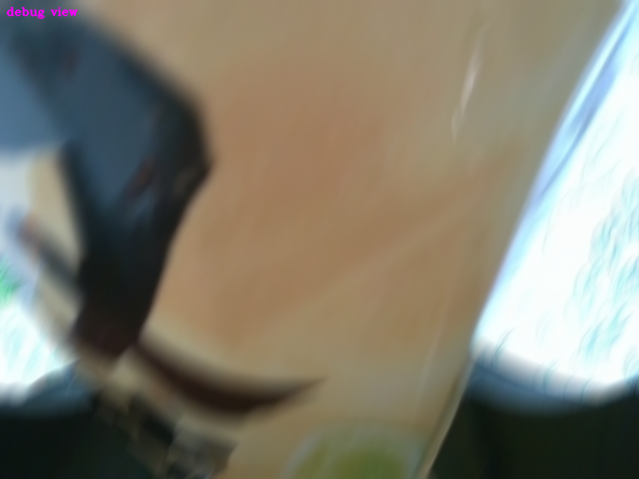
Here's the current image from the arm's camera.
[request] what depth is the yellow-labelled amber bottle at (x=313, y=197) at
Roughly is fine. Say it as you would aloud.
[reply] Five centimetres
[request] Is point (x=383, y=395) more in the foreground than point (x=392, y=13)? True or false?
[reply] False
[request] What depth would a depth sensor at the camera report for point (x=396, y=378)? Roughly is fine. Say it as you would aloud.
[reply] Six centimetres
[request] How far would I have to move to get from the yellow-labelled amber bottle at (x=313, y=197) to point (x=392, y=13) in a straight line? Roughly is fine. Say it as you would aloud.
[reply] Two centimetres
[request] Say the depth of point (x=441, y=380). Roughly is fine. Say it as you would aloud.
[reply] Seven centimetres
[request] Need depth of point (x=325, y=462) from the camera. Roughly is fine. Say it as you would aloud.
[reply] Seven centimetres
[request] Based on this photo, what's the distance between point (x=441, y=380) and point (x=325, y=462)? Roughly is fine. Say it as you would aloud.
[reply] Two centimetres
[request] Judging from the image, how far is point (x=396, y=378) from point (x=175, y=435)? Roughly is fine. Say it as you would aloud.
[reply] Three centimetres
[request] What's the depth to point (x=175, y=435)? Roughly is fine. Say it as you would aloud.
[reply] Seven centimetres
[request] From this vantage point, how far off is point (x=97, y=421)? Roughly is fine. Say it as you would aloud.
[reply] Six centimetres
